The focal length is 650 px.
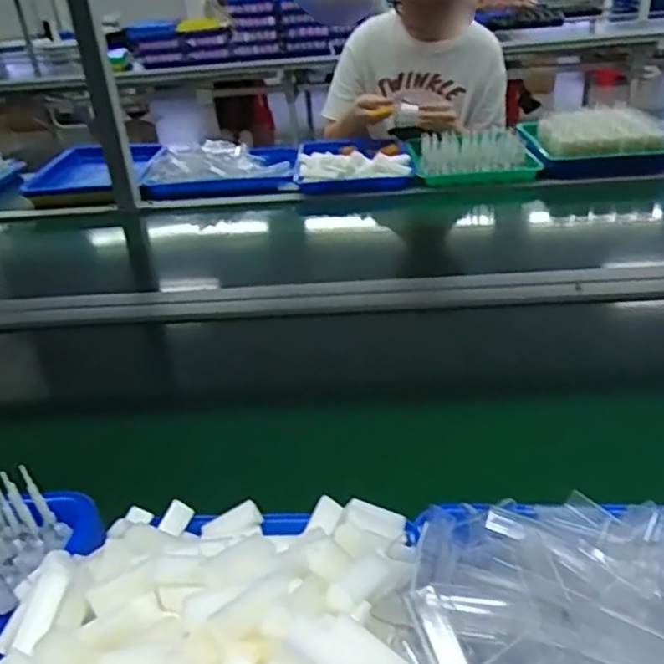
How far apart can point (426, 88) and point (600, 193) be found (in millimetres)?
605

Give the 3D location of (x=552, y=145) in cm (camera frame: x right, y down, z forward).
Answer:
(45.5, -38.6, 135.2)

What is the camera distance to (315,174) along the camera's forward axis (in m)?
1.394

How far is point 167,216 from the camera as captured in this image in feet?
4.733

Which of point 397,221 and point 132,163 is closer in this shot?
point 132,163

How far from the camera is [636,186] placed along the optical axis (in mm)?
1397

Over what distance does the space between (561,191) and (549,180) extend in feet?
0.255

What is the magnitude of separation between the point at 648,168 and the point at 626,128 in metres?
0.102

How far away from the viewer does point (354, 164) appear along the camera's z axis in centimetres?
137.2

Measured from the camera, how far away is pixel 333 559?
1.234ft

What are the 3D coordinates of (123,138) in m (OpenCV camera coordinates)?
(-0.413, -0.383, 1.295)

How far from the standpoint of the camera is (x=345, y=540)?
1.439ft

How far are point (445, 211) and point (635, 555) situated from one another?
4.717 feet

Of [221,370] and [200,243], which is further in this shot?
[200,243]

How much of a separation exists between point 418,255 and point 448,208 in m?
0.290

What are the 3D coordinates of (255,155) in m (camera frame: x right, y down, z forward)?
(-0.182, -0.421, 1.559)

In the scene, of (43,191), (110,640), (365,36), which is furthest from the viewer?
(365,36)

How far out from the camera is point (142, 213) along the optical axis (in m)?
1.382

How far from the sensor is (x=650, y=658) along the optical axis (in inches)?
12.67

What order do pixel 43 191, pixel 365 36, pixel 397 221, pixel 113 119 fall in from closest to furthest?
pixel 113 119
pixel 43 191
pixel 365 36
pixel 397 221

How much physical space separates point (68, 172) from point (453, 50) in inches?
40.60

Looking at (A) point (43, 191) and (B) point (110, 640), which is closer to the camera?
(B) point (110, 640)

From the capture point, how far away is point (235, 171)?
1.454 meters
